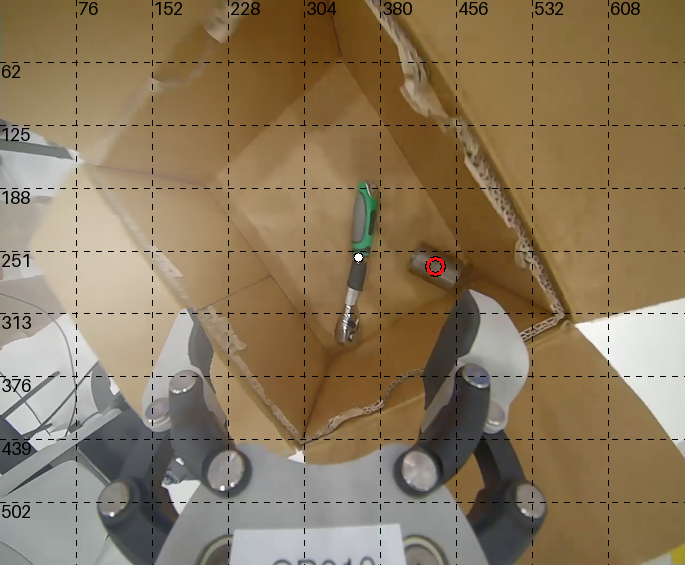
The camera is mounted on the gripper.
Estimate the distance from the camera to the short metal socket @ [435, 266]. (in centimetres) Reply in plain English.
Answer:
Somewhere near 28.1 cm.
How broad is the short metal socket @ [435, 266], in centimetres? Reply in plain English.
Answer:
That'd be about 3.7 cm.
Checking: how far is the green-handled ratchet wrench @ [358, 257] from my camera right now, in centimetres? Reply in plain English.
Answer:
Maybe 30.7 cm.
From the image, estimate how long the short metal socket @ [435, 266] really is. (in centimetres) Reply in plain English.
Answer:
Looks like 5.6 cm.
